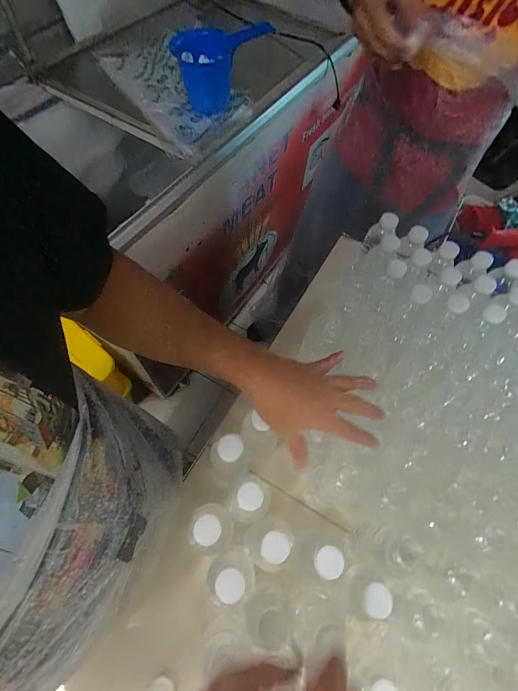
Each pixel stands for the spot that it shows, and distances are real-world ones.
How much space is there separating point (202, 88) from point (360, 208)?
0.642 m

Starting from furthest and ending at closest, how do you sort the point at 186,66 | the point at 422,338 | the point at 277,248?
1. the point at 277,248
2. the point at 186,66
3. the point at 422,338

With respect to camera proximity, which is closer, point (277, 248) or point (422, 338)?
point (422, 338)

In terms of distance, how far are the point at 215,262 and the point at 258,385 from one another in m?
0.889

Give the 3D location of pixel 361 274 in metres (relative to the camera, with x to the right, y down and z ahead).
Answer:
(0.180, -0.125, 0.574)

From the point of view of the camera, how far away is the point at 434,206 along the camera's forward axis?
2.480 feet

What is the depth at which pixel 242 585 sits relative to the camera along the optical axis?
339mm

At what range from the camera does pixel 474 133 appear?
611 millimetres

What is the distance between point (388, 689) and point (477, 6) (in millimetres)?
891

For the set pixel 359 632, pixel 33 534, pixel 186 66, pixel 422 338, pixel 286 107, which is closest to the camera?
pixel 33 534

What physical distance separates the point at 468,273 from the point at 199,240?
0.668 m

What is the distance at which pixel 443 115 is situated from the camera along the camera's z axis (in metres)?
0.608

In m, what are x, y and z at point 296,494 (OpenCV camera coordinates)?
(0.062, 0.242, 0.531)

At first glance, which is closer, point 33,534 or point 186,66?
point 33,534

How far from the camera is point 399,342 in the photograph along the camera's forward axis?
529 mm

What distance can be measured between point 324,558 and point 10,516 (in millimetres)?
302

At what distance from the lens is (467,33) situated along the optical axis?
20.76 inches

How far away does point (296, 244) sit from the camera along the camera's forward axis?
57.58 inches

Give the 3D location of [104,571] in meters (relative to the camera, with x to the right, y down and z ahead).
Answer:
(-0.127, 0.186, 0.269)

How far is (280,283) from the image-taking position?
4.780ft

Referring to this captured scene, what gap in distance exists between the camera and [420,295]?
0.550 metres

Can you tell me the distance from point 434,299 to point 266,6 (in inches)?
52.23

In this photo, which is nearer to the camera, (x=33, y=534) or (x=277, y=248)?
(x=33, y=534)
